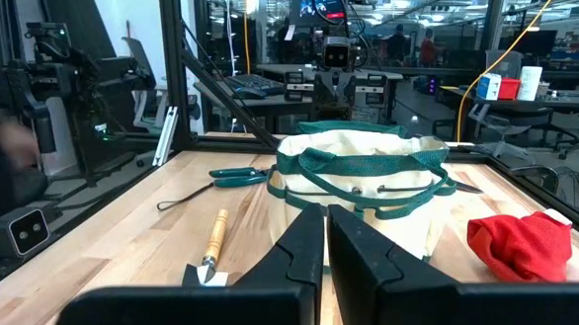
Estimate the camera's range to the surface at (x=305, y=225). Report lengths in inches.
about 3.3 inches
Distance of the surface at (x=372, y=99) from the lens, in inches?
about 22.5 inches
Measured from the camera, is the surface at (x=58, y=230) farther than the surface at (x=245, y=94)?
no
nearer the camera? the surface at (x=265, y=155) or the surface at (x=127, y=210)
the surface at (x=127, y=210)
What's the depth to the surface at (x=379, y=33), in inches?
about 127.5 inches
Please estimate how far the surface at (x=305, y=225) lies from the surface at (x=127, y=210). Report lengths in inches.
about 19.6 inches
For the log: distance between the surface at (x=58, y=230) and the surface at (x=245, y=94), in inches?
about 32.7 inches
